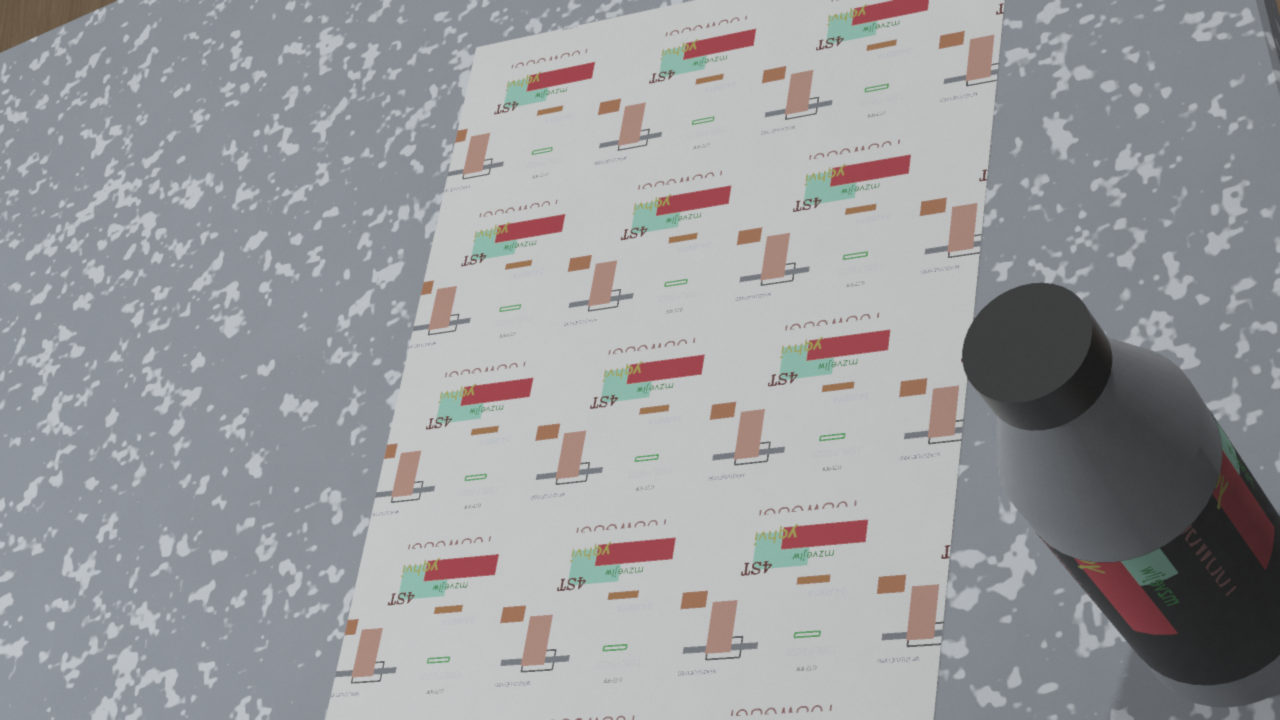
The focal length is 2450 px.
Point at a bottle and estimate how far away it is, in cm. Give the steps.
Pixel: (1134, 492)
Opposite edges: (1058, 558), (1220, 426)
Span in pixels = sqrt((1220 - 1058)**2 + (558 - 426)**2) = 209 px
Actual span ~ 4.8 cm
Depth = focal length * actual span / span in pixels = 2450 * 4.8 / 209 = 56.3 cm
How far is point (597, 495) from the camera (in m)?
0.768
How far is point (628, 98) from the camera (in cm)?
84.9
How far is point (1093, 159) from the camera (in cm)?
73.8
